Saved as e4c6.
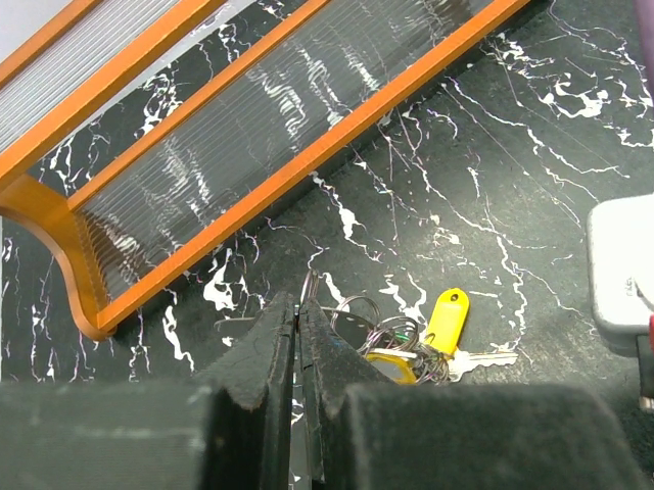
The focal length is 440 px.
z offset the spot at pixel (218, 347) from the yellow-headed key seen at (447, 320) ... 6.4 cm.
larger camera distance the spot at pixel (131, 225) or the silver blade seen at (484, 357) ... The spot at pixel (131, 225).
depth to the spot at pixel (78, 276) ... 39.5 cm.
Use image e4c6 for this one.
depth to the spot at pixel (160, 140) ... 47.0 cm.
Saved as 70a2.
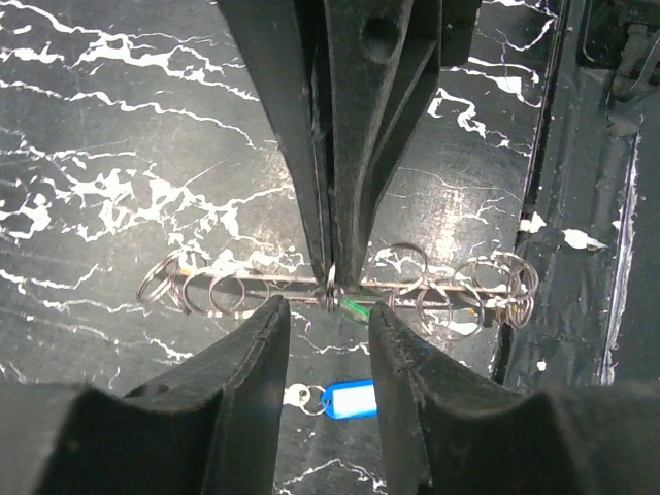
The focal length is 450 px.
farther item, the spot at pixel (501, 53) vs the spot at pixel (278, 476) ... The spot at pixel (501, 53).
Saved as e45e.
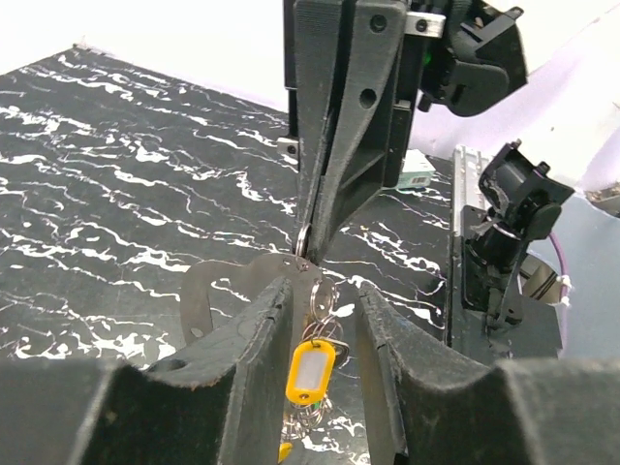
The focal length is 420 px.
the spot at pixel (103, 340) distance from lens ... 36.0 cm.
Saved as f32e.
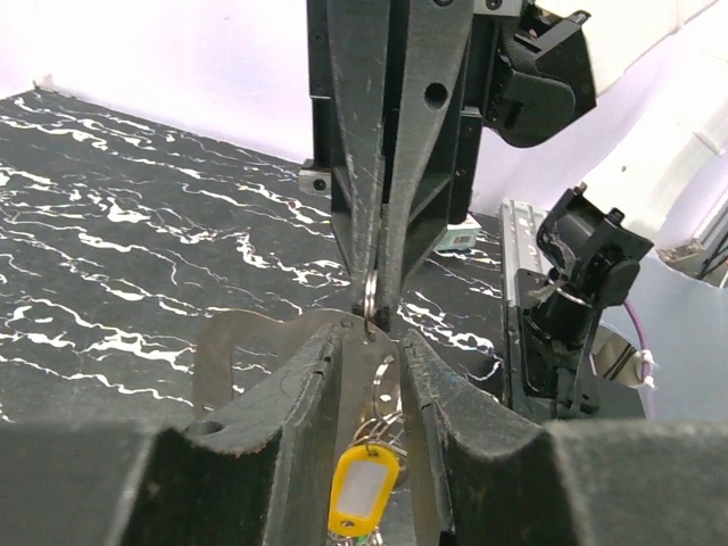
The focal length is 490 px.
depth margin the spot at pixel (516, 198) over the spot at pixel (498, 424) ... 66.5 cm.
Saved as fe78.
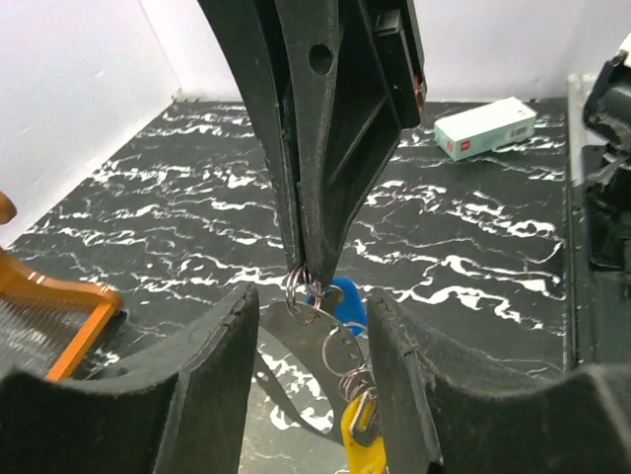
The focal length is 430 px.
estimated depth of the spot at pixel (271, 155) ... 15.6 cm.
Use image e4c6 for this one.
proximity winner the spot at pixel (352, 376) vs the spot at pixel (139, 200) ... The spot at pixel (352, 376).
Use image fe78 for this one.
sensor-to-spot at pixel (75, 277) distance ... 52.6 cm.
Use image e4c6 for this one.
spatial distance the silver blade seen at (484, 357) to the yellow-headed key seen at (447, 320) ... 3.2 cm.
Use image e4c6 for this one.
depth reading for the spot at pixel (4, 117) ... 33.5 cm.
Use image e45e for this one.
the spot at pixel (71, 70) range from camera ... 70.4 cm.
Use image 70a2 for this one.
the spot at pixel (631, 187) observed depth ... 30.9 cm.
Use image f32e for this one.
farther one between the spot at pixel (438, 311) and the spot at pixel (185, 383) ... The spot at pixel (438, 311).
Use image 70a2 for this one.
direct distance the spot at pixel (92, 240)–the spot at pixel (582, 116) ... 35.4 cm.
